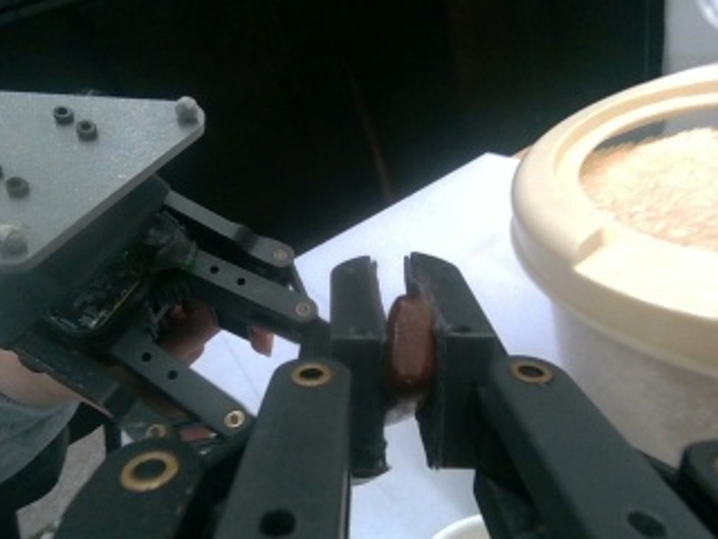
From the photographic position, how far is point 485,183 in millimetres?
549

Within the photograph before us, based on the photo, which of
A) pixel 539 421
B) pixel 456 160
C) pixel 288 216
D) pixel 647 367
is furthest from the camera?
pixel 456 160

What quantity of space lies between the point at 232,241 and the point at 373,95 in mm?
1242

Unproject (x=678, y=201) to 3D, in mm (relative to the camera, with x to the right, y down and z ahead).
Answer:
(108, -23, 166)

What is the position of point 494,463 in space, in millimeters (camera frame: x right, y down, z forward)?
(20, 29, 74)

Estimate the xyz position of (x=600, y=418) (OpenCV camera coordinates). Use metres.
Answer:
(0.030, 0.019, 0.062)

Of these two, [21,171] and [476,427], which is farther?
[21,171]

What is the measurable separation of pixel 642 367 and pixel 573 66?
1446 mm

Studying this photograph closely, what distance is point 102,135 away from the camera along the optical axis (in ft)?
0.421

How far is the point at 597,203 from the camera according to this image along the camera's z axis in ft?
0.590

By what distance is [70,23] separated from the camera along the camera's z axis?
912 mm

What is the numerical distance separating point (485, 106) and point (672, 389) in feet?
4.880

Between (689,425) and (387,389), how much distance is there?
125 mm

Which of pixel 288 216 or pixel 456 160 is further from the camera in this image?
pixel 456 160

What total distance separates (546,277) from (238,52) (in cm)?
111.4

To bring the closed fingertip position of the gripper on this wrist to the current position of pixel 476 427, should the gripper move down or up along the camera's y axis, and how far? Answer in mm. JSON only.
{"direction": "down", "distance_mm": 19}

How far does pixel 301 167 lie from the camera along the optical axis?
4.237 ft

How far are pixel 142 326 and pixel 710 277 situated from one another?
0.544 feet

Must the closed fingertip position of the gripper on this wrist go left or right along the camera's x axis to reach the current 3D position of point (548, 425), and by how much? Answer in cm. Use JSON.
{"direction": "right", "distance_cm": 1.7}

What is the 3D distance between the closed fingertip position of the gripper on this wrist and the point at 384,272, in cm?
34.3

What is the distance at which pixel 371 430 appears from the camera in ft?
0.268

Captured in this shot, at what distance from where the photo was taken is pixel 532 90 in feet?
4.812

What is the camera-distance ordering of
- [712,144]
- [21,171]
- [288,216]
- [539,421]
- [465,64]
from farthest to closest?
1. [465,64]
2. [288,216]
3. [712,144]
4. [21,171]
5. [539,421]

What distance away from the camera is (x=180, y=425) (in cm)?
14.1

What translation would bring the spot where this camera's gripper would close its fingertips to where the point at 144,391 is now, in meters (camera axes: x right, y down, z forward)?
(-0.071, 0.031, 0.033)

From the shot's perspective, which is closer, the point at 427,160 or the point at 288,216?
the point at 288,216

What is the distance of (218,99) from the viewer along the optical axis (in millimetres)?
1123
